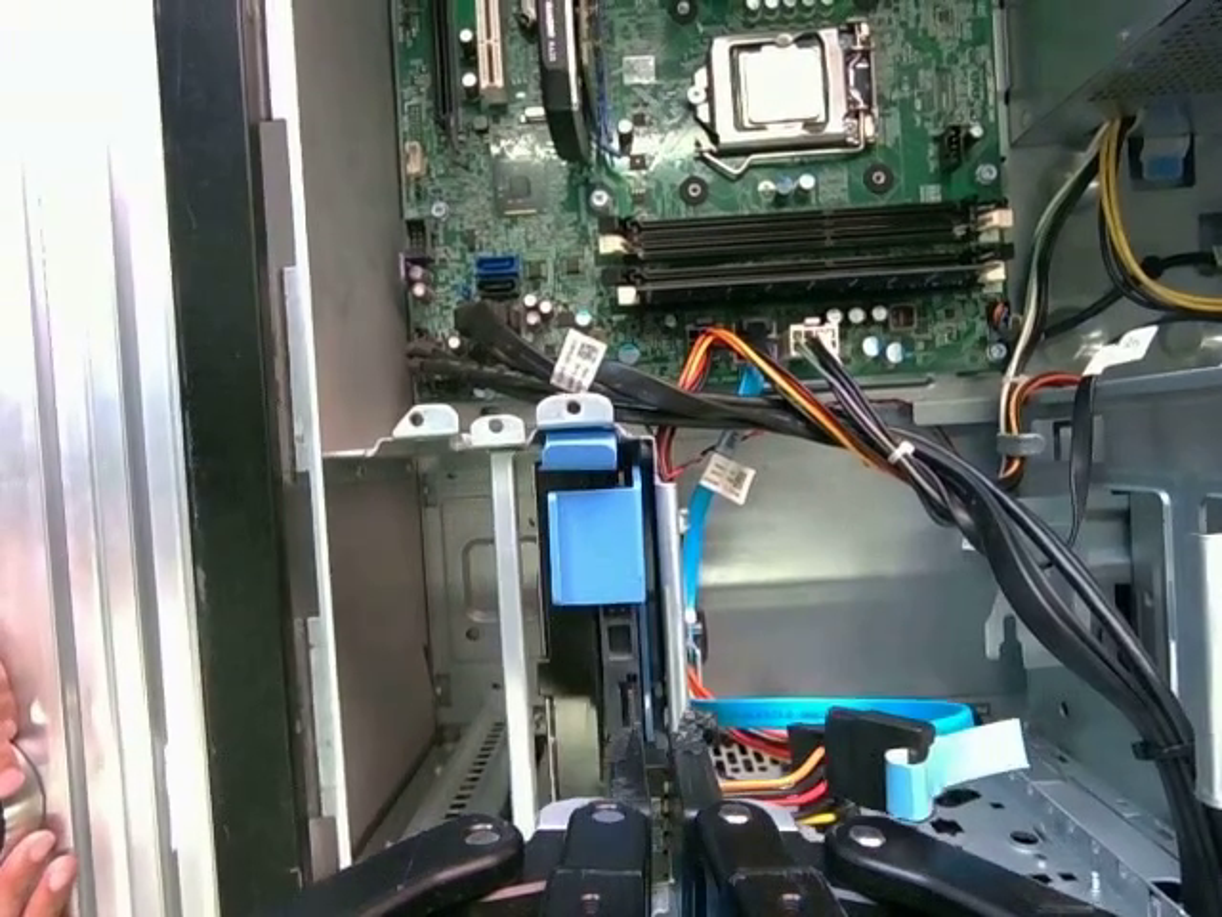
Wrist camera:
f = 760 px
Q: The blue plastic end bracket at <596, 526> doesn't move. Which direction in the frame, up or down, does the motherboard at <634, 172> have to travel to reach it?
A: down
Q: Is the blue plastic end bracket narrow enough to fit between fingers with a 0.9cm opening?
A: No
Q: Okay, so there's the motherboard at <634, 172>. Is the blue plastic end bracket farther from the camera than that, or closer?
A: closer
